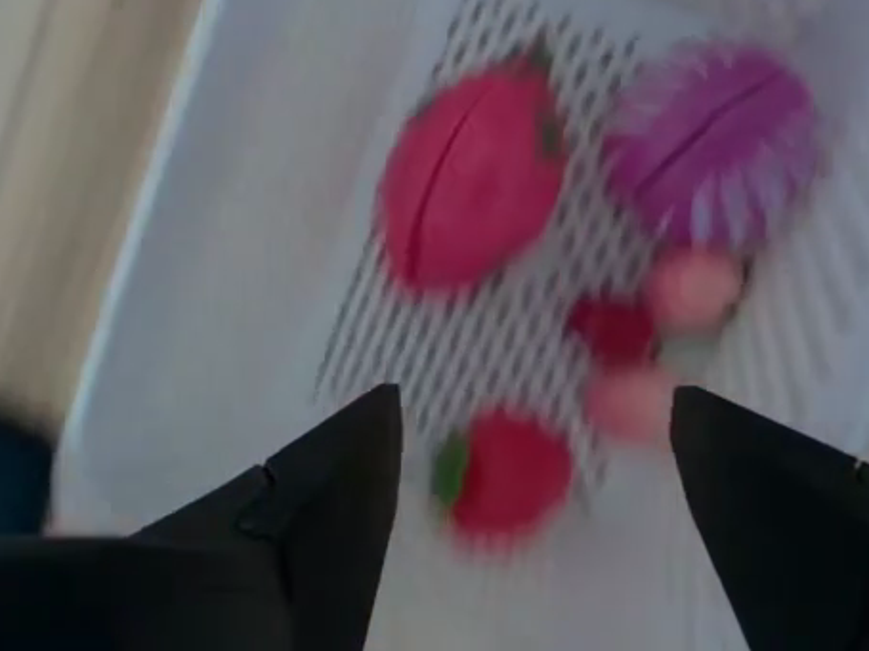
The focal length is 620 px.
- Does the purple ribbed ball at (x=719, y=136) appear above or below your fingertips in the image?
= above
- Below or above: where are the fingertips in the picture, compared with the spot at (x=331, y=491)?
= above
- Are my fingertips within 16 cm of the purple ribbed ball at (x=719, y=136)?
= yes
